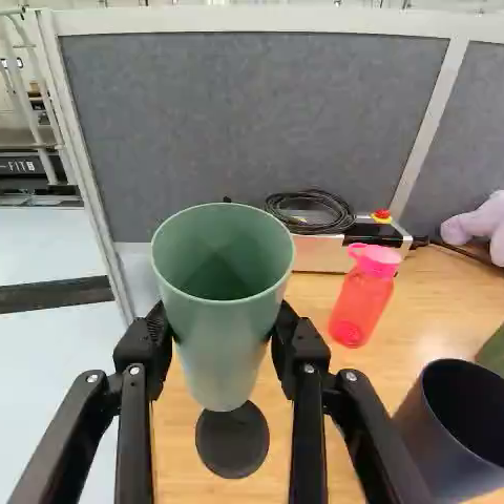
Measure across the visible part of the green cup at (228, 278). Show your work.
Actual size: about 12.8 cm
Opposite edges: (209, 203), (255, 379)
Apparent size = sqrt((255 - 209)^2 + (379 - 203)^2) = 182 px
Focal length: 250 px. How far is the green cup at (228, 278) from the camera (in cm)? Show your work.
Distance = focal length * actual size / apparent size = 250 * 12.8 / 182 = 17.6 cm
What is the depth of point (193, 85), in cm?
54.7
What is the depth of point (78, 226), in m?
2.229
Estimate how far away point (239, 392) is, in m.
0.189
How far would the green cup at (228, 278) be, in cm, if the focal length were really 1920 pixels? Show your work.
Distance = focal length * actual size / apparent size = 1920 * 12.8 / 182 = 135.0 cm
